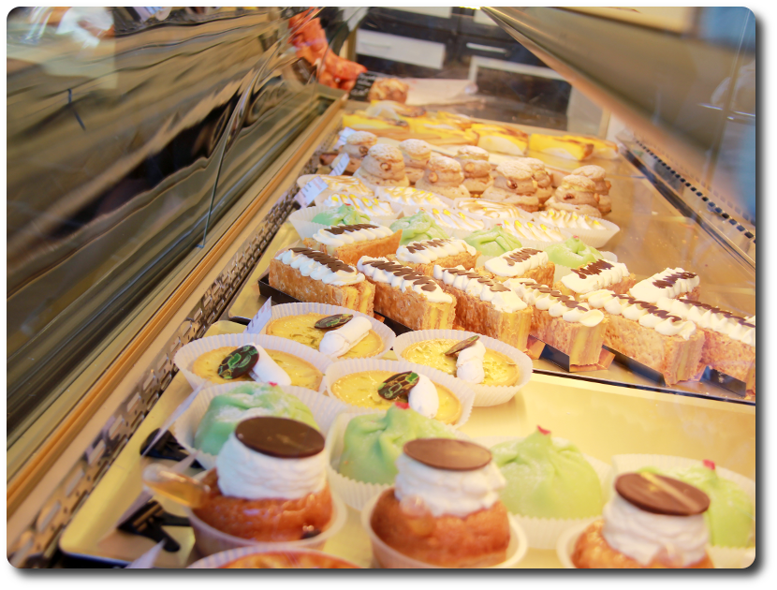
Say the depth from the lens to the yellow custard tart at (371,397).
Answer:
The yellow custard tart at (371,397) sits about 56.0 cm away.
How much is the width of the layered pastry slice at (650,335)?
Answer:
roughly 4.3 cm
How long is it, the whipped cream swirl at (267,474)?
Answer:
Estimated 5.1 cm.
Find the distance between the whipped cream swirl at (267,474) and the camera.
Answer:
Its depth is about 40.6 cm.
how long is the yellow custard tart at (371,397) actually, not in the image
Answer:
Around 8.5 cm, longest side.
